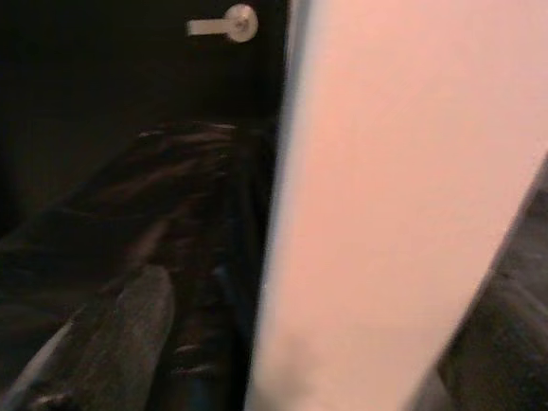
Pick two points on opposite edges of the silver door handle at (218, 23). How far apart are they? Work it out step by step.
Actual size ≈ 11.8 cm
Endpoints: (186, 23), (257, 23)
Size in the image = 257 − 186 = 71 px
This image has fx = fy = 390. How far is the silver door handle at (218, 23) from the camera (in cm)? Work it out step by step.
Depth = focal length × actual size / size in the image = 390 × 11.8 / 71 = 64.8 cm
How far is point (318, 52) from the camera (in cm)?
5.8
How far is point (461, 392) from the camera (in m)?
0.079
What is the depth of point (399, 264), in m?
0.069
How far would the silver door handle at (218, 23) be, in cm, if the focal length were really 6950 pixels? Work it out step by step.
Depth = focal length × actual size / size in the image = 6950 × 11.8 / 71 = 1155.1 cm
